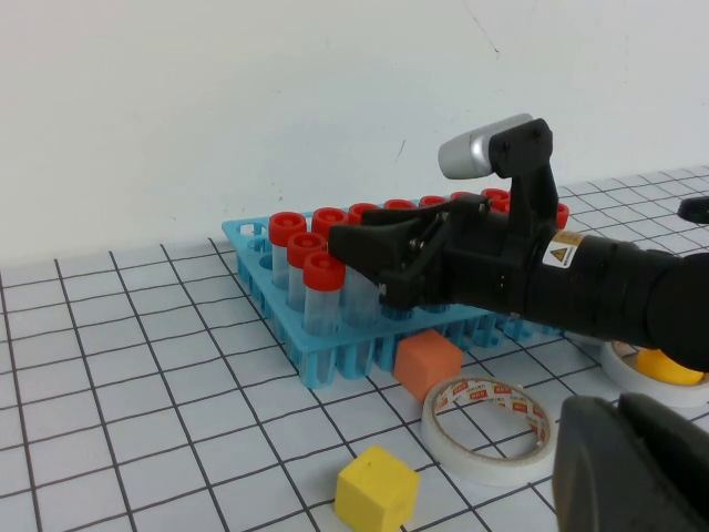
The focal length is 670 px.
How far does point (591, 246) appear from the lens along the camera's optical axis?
38.5cm

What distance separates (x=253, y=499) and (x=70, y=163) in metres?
0.352

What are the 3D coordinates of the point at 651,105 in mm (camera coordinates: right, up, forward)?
(399, 227, 918)

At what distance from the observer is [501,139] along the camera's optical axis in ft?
1.192

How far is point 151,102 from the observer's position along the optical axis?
602 millimetres

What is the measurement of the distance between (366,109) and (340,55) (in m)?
0.065

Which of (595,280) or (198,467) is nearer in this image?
(595,280)

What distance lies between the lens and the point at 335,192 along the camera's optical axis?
742 millimetres

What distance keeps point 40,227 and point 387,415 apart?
359 mm

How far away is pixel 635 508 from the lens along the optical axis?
0.078 m

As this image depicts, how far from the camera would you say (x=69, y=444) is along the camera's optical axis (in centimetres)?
43.4

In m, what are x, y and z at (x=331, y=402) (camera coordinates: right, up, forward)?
(-0.018, -0.094, 0.491)

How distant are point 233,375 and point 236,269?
0.158m

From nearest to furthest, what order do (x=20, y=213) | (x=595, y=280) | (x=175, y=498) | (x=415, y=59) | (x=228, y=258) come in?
(x=595, y=280), (x=175, y=498), (x=20, y=213), (x=228, y=258), (x=415, y=59)

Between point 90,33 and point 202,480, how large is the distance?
36.9 centimetres

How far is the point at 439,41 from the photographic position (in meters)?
0.711

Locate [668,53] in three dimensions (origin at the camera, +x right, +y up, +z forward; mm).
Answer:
(406, 286, 883)

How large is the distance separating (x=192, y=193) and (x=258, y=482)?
0.334m

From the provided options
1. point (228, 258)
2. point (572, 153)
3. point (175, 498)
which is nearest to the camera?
point (175, 498)

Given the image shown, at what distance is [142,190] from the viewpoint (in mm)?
637

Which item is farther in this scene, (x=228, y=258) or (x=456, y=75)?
(x=456, y=75)

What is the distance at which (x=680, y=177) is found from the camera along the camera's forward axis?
982mm

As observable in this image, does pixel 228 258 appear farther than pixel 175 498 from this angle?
Yes
